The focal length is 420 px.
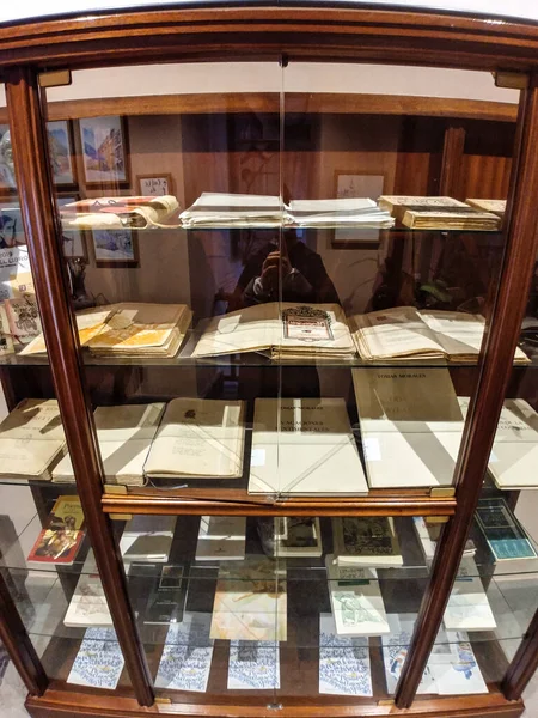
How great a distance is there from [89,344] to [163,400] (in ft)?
0.93

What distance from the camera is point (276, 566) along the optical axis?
116 centimetres

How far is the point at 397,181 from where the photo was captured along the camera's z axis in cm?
100

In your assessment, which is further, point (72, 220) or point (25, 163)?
point (72, 220)

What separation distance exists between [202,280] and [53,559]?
855mm

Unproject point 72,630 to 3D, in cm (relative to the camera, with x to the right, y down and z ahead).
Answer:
(-58, 80, 124)

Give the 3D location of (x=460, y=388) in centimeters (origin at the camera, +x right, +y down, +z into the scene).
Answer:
(43, 7, 94)

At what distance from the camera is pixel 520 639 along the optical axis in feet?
3.90

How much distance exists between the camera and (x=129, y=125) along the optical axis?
0.94 m

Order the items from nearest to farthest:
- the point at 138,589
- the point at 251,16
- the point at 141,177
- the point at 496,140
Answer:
1. the point at 251,16
2. the point at 496,140
3. the point at 141,177
4. the point at 138,589

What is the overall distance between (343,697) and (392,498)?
0.76 meters

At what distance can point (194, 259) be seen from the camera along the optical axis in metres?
1.03

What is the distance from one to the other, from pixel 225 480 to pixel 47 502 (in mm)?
552

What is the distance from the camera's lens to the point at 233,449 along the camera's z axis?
100cm

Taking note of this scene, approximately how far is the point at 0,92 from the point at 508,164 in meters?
0.83

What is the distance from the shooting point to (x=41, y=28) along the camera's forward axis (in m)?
0.59

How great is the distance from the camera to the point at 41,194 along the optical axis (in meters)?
0.67

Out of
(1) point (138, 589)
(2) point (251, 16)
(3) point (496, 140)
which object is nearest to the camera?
(2) point (251, 16)

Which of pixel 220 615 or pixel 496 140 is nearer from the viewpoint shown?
pixel 496 140

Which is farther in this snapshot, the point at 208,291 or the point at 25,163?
the point at 208,291

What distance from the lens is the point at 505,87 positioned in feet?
2.14

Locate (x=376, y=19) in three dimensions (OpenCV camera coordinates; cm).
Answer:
(14, -46, 57)

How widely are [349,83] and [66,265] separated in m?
0.63
